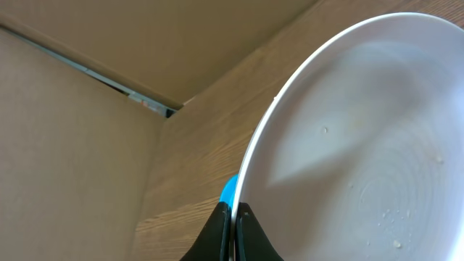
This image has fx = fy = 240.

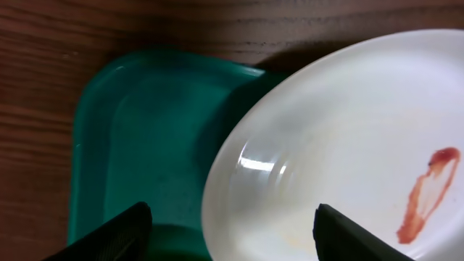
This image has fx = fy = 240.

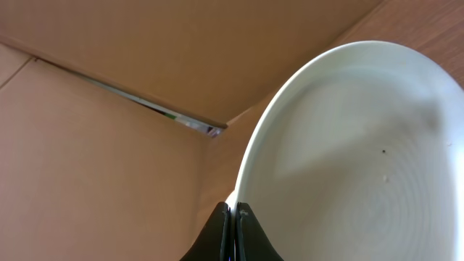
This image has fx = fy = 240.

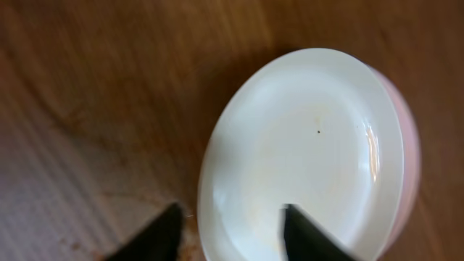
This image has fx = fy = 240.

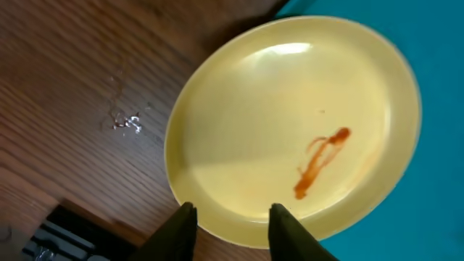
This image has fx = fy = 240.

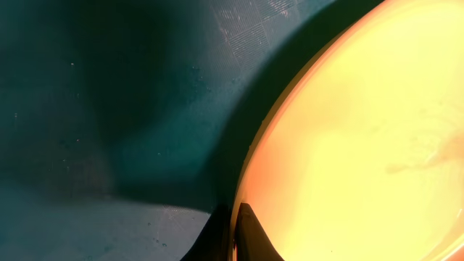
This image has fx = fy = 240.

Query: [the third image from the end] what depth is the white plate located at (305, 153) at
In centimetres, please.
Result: 19.6 centimeters
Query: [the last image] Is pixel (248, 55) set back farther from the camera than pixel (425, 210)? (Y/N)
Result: N
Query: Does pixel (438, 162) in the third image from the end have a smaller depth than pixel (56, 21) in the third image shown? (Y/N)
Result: Y
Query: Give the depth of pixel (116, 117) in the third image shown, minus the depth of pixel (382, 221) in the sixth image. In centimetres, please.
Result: 68.8 centimeters
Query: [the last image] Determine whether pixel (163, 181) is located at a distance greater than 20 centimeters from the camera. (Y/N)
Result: N
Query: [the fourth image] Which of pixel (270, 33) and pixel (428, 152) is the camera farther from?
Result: Pixel (428, 152)
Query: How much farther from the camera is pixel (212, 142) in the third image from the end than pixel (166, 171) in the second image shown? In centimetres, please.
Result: 2.8 centimeters
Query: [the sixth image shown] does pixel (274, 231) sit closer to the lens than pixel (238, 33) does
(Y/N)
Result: N
